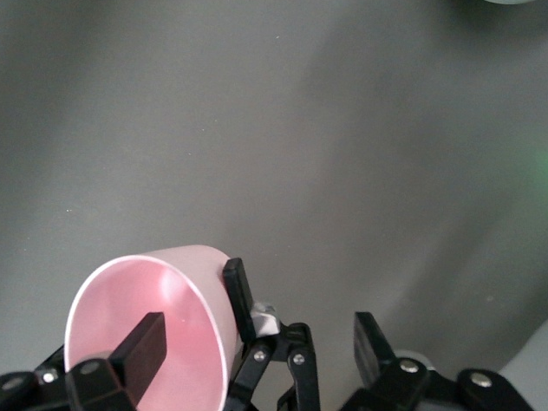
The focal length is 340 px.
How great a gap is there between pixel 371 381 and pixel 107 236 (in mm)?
512

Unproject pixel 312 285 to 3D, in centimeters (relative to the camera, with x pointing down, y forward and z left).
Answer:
(14.6, 60.8, -7.0)

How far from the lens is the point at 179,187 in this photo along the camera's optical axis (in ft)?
1.698

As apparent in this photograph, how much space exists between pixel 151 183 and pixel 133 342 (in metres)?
0.416

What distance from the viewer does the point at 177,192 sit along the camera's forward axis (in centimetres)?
52.0

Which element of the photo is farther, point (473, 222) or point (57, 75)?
point (473, 222)

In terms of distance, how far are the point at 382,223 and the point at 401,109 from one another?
7.42 inches

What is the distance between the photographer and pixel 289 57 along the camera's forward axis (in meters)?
0.462

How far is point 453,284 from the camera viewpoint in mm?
637

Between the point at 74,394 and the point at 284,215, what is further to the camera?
the point at 284,215

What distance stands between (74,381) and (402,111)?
0.517 m

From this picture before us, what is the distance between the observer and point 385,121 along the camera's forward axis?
1.670 ft

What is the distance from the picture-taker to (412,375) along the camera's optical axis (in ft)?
0.331

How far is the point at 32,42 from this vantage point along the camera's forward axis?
42.7cm

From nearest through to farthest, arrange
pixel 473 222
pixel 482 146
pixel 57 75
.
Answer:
1. pixel 57 75
2. pixel 482 146
3. pixel 473 222

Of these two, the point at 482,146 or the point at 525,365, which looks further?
the point at 525,365

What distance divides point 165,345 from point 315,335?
54.4cm

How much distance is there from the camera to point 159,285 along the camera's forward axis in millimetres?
209

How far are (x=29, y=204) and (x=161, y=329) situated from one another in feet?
1.573

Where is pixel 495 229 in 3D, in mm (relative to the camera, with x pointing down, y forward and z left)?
(43, 600, -401)

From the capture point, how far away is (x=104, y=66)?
1.459 ft

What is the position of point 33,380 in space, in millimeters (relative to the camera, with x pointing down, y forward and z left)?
(53, 102, 73)

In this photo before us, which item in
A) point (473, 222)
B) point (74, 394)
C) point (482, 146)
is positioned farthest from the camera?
point (473, 222)
